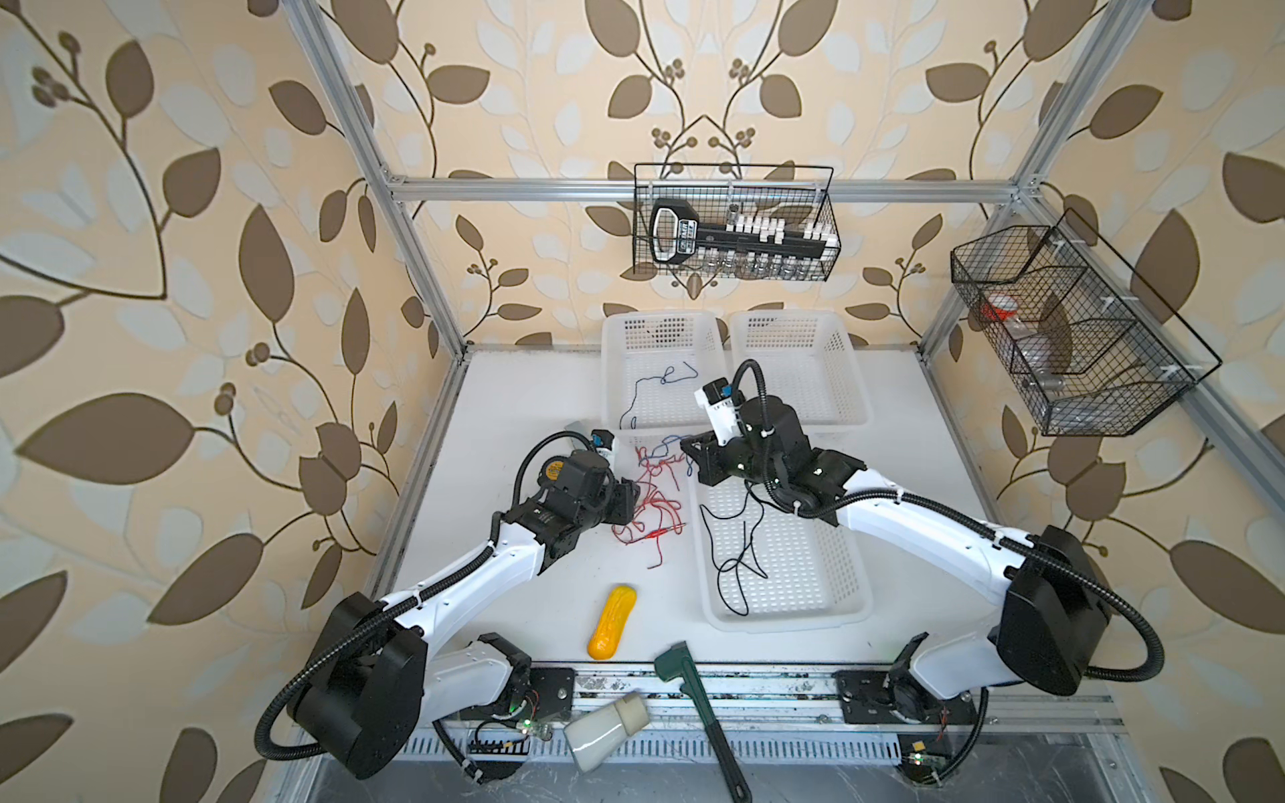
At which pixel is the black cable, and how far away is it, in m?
(749, 611), 0.822 m
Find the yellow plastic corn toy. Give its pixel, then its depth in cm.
(618, 609), 80.3 cm
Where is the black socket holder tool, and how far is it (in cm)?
(676, 232), 85.1 cm
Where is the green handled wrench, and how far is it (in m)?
(676, 662), 0.775 m
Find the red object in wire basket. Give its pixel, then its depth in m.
(1004, 306), 0.816 m
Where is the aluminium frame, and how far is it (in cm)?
(568, 692), 74.9 cm
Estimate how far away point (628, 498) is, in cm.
75.7
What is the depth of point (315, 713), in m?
0.423
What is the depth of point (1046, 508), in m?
0.883
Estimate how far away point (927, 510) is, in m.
0.506
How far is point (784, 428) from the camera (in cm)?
58.9
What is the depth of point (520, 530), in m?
0.591
